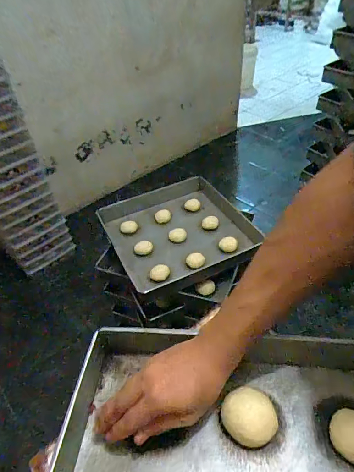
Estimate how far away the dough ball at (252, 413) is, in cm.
39.4
